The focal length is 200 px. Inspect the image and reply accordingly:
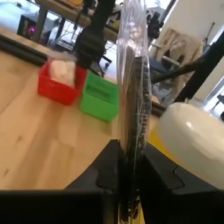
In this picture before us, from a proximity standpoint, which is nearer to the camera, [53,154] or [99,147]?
[53,154]

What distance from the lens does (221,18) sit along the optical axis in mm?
3938

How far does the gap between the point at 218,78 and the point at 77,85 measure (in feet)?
15.42

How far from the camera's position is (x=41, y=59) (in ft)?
2.08

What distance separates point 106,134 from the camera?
499 mm

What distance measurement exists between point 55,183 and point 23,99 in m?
0.23

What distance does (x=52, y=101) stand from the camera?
50.9cm

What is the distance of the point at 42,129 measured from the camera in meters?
0.41

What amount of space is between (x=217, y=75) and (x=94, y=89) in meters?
4.60

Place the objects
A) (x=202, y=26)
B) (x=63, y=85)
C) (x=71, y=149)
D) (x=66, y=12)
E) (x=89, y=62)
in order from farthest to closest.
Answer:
(x=202, y=26) > (x=66, y=12) > (x=89, y=62) > (x=63, y=85) > (x=71, y=149)

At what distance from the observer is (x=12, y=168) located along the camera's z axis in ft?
1.02

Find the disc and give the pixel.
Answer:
(133, 93)

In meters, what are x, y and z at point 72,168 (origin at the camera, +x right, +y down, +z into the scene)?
(-0.072, 0.103, 0.365)

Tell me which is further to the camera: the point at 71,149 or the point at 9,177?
the point at 71,149

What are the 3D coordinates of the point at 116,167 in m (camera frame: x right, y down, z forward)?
(0.001, 0.020, 0.073)

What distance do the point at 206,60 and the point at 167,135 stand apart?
0.52 m

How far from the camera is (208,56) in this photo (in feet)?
2.01

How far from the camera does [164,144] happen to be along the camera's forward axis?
0.20m
